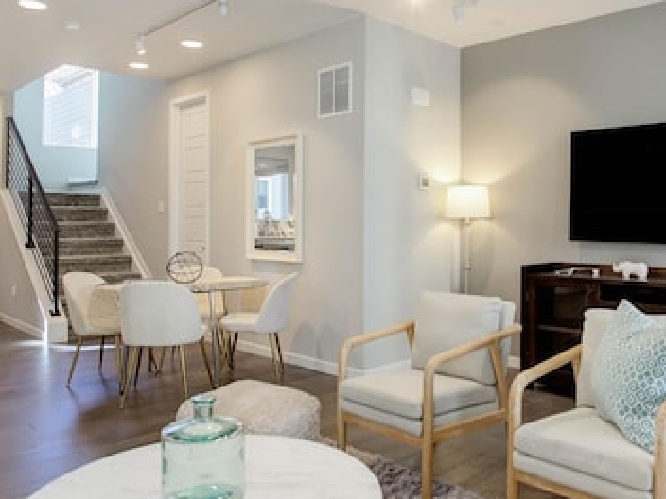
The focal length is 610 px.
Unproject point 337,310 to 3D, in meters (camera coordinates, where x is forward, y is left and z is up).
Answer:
(4.89, -0.06, -0.48)

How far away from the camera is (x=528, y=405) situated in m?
3.94

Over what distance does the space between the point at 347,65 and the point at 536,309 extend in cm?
235

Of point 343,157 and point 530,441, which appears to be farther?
point 343,157

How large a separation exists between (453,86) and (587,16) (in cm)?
134

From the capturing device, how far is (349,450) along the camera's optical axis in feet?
10.7

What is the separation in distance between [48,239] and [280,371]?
3.85 metres

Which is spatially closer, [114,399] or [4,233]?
[114,399]

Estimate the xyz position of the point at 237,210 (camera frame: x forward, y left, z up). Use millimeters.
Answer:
(5882, 858, 372)

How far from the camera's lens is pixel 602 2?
410 centimetres

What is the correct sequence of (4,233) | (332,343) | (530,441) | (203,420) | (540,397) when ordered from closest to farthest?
(203,420)
(530,441)
(540,397)
(332,343)
(4,233)

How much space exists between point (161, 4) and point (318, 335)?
2757 mm

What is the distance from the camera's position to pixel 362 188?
4.65 meters

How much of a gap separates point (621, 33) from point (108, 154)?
640 cm

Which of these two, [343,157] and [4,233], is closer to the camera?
[343,157]

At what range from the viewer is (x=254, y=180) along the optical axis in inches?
223

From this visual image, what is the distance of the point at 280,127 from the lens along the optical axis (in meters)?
5.40

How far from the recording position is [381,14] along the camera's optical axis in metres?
4.57

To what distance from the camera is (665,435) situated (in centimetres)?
187

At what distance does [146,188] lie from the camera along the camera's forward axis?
7389 millimetres

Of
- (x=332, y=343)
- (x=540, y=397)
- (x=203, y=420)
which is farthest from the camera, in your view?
(x=332, y=343)

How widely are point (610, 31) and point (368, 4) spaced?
6.01ft

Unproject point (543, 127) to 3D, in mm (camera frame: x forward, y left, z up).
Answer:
(4786, -1729, 1001)
